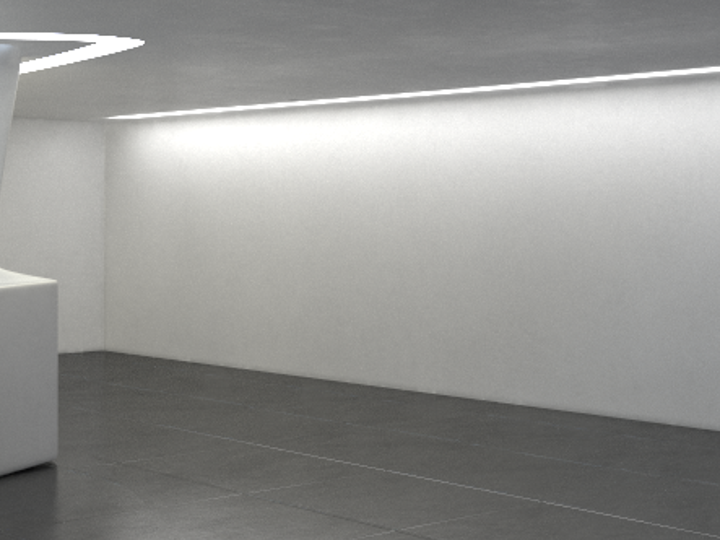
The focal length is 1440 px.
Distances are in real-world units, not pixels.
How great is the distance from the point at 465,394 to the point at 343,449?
14.5 ft

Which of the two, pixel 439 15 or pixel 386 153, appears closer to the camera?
pixel 439 15

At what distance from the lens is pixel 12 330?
12.8 metres

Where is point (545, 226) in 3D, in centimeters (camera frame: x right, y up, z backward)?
(221, 53, -1779)

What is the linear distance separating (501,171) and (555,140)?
874mm

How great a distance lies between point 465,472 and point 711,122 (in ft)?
17.3

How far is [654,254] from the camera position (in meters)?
16.8

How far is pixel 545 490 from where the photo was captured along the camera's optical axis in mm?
12689

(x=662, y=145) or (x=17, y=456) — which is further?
(x=662, y=145)

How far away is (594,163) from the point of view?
1729 cm

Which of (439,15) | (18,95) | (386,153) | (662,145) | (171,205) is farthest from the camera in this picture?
(171,205)

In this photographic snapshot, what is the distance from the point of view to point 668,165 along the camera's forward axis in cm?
1661

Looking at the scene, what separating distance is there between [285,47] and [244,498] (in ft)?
13.3

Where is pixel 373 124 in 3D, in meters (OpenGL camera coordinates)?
(0.17, 1.98, -19.68)

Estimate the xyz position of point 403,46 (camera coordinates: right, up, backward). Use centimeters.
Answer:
(39, 201, -1303)

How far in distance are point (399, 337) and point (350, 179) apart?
2.30 metres

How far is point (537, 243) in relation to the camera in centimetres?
1789

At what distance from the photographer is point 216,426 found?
15.9m

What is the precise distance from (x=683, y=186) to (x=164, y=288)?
9.32 m

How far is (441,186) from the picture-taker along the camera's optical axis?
1889 centimetres

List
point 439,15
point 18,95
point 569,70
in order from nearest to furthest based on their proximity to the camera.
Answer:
point 439,15
point 569,70
point 18,95

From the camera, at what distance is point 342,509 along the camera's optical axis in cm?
1167

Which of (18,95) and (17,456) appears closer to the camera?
(17,456)
